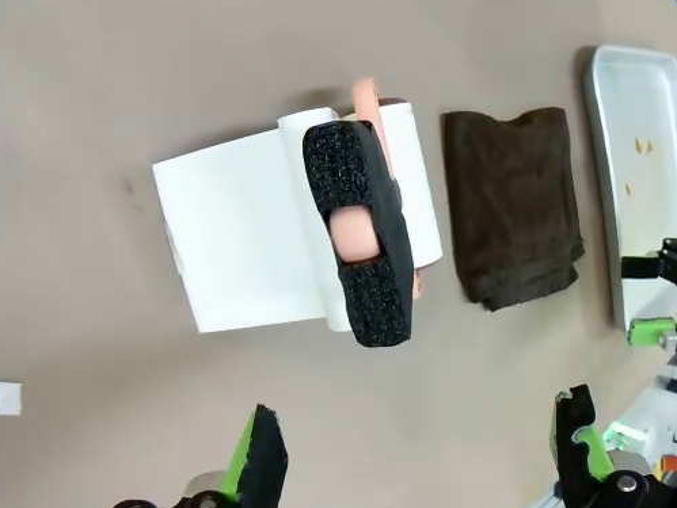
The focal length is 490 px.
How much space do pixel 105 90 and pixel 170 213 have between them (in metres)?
0.08

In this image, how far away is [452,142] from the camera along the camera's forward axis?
1.217 ft

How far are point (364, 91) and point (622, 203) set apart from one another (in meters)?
0.41

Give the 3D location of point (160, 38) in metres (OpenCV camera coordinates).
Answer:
(-0.107, -0.127, 0.261)

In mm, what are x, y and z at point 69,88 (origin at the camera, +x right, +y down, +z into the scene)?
(-152, -91, 237)

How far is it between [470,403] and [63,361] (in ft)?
1.06

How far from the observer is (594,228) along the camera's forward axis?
0.49m

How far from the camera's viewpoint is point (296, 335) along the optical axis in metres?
0.32

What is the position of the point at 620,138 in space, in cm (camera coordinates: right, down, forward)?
(33.8, -14.0, 51.5)

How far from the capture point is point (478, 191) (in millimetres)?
383

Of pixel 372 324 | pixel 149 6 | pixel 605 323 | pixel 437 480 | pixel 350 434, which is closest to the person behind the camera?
pixel 372 324

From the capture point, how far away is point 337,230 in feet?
0.55

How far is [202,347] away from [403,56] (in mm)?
251

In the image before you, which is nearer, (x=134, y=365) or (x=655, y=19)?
(x=134, y=365)

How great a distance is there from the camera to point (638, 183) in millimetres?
544

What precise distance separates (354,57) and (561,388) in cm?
39.2

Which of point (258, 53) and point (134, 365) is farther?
point (258, 53)

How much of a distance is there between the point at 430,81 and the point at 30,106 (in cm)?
28.3

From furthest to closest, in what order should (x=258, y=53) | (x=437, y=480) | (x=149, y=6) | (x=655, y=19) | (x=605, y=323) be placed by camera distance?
(x=655, y=19)
(x=605, y=323)
(x=437, y=480)
(x=258, y=53)
(x=149, y=6)

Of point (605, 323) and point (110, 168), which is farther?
point (605, 323)

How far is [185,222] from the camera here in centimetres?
26.7

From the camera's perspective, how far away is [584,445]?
0.320ft

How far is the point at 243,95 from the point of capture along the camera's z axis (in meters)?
0.29
